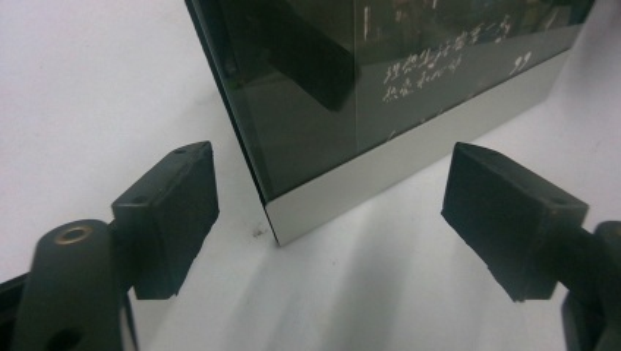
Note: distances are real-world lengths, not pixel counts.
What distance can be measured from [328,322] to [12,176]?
0.511 ft

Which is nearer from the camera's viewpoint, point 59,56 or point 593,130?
point 593,130

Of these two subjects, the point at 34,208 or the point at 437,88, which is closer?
the point at 437,88

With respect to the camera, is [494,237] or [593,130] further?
[593,130]

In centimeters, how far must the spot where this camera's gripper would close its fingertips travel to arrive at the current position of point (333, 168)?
0.8

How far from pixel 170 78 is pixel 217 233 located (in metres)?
0.10

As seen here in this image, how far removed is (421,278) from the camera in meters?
0.12

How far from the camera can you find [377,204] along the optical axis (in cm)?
13.9

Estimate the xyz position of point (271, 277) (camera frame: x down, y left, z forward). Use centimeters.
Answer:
(3.9, 1.5, 12.3)

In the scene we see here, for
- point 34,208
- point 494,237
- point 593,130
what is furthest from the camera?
point 593,130

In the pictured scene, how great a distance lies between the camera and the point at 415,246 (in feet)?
0.42

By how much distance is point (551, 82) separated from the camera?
162 mm

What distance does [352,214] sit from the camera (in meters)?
0.14

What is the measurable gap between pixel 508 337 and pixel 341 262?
64 mm

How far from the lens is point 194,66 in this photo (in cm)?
18.2

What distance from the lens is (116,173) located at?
0.478ft

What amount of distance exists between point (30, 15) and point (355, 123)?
0.24m

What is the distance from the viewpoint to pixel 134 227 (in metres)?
0.07

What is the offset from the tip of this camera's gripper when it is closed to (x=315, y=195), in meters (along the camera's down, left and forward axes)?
(0.012, 0.003, 0.011)

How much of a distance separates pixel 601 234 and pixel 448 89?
73 millimetres

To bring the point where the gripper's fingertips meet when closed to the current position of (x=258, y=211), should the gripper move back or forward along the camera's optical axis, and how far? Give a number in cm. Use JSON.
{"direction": "forward", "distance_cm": 2.9}

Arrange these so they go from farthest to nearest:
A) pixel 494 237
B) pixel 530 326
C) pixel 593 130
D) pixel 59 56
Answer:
pixel 59 56, pixel 593 130, pixel 530 326, pixel 494 237

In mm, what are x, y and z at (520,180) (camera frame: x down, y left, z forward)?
(1, -51, 76)

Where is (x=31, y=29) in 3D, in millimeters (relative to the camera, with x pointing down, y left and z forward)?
(-91, 174, 197)

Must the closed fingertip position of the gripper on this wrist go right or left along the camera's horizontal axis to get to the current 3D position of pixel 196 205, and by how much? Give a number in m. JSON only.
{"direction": "left", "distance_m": 0.037}

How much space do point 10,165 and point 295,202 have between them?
139 millimetres

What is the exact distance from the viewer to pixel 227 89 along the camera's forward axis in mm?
71
